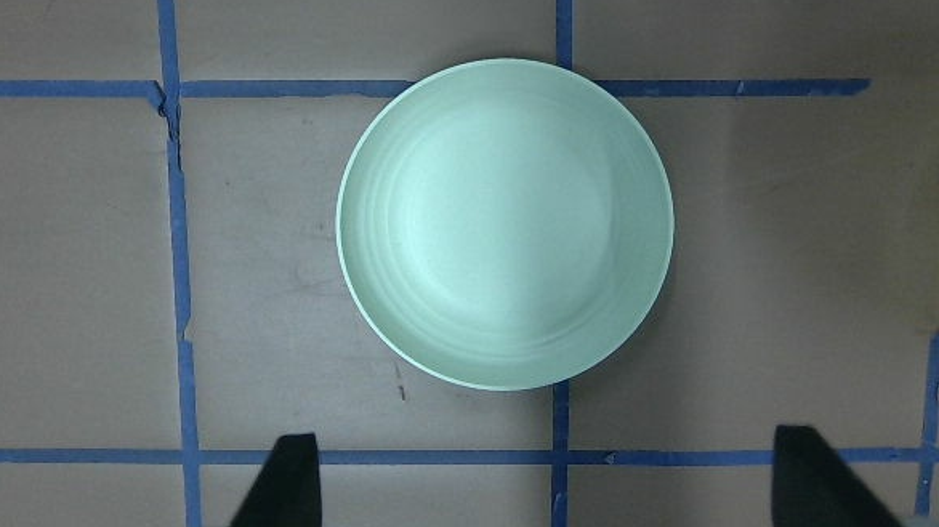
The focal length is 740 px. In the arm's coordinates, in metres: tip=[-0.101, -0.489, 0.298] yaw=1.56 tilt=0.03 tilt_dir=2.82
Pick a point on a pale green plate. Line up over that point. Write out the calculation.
Pale green plate: pixel (505, 221)
Where the gripper would land: (503, 236)
Error right in the image: about 0.002 m
Error up in the image: about 0.009 m
Image right, in the arm's axes = (cos(yaw), sin(yaw)) = (cos(1.56), sin(1.56)) = (0.011, 1.000)
Image up, in the arm's axes = (-sin(yaw), cos(yaw)) = (-1.000, 0.011)
Move = error right * image right + error up * image up = 0.002 * (0.011, 1.000) + 0.009 * (-1.000, 0.011) = (-0.009, 0.002) m
Target = tip + move = (-0.101, -0.489) + (-0.009, 0.002) = (-0.110, -0.487) m
Distance to move = sqrt((-0.009)^2 + 0.002^2) = 0.009 m
Lined up before the move (within 0.02 m)? 0.009 < 0.02, so yes
